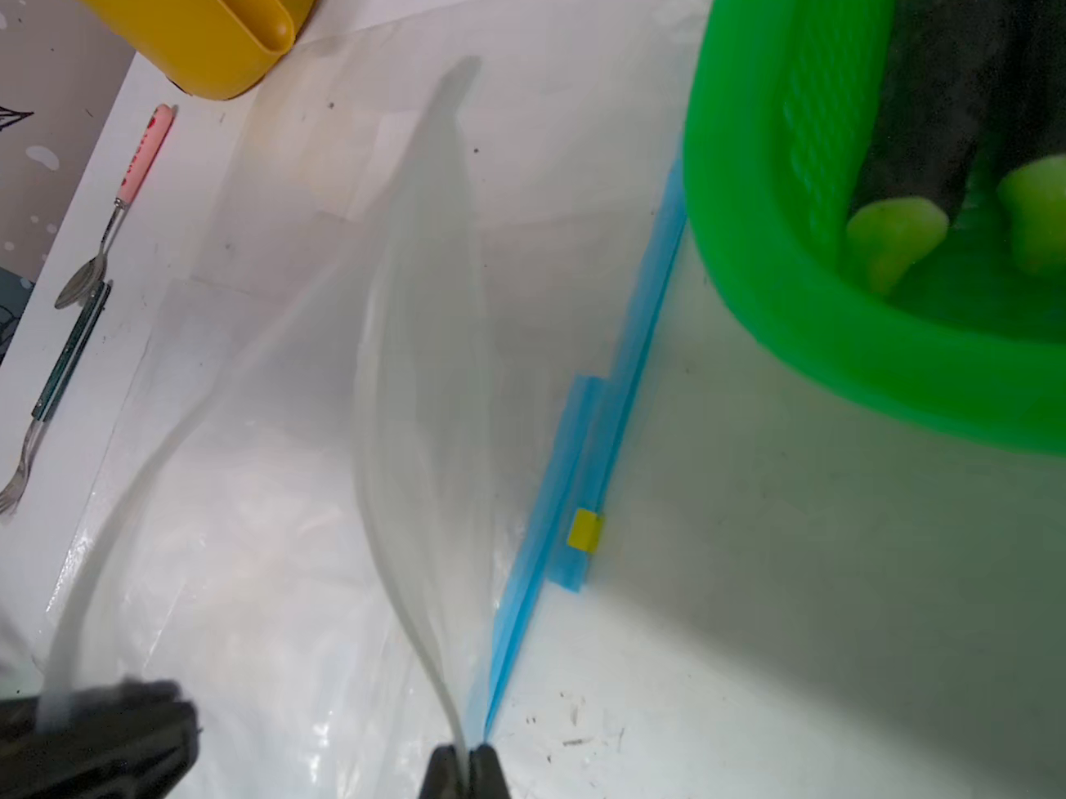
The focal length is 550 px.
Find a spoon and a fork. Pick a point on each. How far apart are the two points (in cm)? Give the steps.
Spoon: at (88, 277), depth ≈ 45.9 cm
Fork: at (6, 498), depth ≈ 44.5 cm
Gap across the image ≈ 18.1 cm
Depth gap = 45.9 − 44.5 = 1.4 cm
Total distance = √(gap across the image² + depth gap²) = √(18.1² + 1.4²) = 18.2 cm
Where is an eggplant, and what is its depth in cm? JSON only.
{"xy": [955, 15], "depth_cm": 15.8}
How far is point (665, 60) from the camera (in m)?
0.242
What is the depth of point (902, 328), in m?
0.096
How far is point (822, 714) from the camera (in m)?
0.165
